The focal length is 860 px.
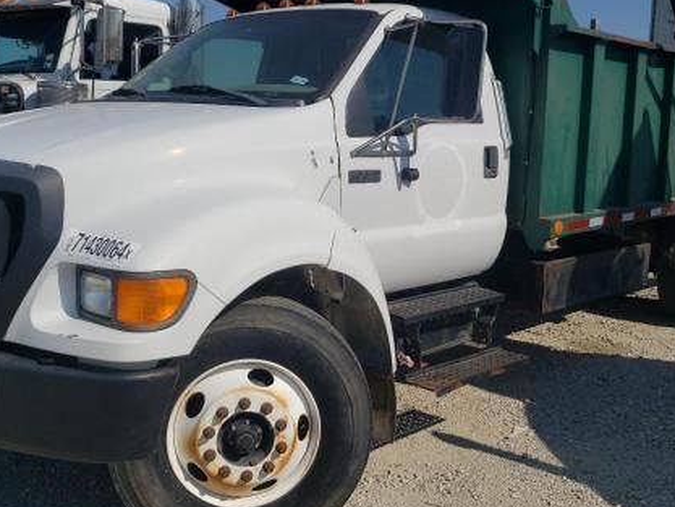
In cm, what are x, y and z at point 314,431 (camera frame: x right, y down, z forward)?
(-9, 71, 349)

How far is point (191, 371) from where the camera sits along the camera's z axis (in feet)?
10.4

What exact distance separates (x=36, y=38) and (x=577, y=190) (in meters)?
6.04

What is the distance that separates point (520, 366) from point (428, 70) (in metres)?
2.42

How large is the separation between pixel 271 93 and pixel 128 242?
138cm

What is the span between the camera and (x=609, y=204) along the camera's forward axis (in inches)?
228

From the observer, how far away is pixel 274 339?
3329mm

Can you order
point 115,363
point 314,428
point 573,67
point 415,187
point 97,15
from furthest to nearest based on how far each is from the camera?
point 97,15 → point 573,67 → point 415,187 → point 314,428 → point 115,363

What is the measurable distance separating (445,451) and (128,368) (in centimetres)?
212

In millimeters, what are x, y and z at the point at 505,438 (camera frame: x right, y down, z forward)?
(913, 999, 4682)

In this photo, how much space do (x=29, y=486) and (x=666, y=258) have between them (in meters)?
5.20

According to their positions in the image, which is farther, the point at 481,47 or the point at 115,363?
the point at 481,47

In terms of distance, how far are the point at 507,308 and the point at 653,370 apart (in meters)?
1.28

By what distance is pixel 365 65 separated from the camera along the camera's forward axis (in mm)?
4057

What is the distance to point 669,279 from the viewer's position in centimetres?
704

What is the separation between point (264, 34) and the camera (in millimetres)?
4487

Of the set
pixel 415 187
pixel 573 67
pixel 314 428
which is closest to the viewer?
pixel 314 428

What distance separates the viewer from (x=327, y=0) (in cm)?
552

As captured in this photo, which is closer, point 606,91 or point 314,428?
point 314,428

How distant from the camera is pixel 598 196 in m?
5.62

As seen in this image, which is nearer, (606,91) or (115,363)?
(115,363)

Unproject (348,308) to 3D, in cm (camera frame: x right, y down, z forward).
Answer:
(5, 24, 381)

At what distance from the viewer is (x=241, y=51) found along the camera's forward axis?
447 cm
